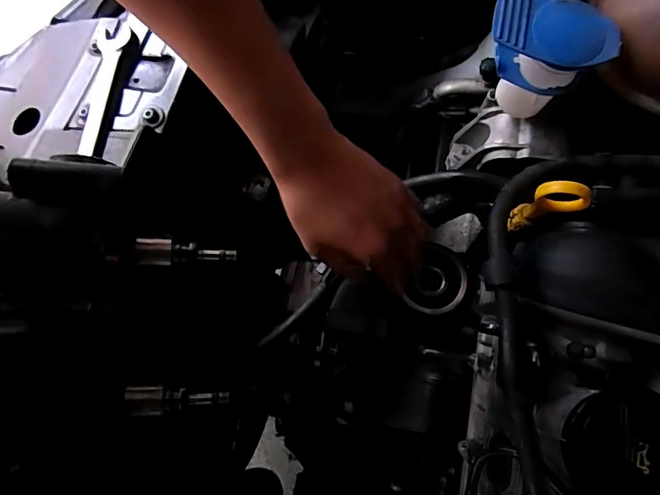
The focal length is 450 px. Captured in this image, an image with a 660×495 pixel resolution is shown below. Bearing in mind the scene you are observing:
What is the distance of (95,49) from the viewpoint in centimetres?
43.6

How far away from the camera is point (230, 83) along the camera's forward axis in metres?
0.279

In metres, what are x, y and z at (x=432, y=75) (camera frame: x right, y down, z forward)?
(0.133, -0.221, 0.570)

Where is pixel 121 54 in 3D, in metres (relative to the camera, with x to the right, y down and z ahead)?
(-0.184, -0.172, 0.422)

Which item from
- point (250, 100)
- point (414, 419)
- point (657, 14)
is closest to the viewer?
point (250, 100)

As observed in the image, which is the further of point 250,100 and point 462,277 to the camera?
point 462,277

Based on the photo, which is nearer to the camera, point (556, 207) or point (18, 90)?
point (556, 207)

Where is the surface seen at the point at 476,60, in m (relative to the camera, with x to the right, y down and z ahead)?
(0.177, -0.224, 0.530)

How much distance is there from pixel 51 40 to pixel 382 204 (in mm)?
390

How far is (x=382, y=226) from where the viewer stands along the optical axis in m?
0.314

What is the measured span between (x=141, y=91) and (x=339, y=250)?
0.789ft

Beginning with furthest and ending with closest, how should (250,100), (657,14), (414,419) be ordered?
(414,419), (657,14), (250,100)

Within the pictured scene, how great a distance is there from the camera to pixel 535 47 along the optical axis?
12.65 inches

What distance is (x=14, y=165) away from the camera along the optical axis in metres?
0.234

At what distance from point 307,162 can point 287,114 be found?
0.033 m

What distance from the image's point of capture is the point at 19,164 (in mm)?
234

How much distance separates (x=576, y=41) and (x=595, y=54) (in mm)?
17

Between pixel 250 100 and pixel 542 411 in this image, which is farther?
pixel 542 411

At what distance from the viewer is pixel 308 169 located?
300 millimetres

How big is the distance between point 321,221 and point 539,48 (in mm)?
206

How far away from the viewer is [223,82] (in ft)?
0.919

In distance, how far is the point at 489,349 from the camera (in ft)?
1.556

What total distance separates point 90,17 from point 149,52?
8.5cm
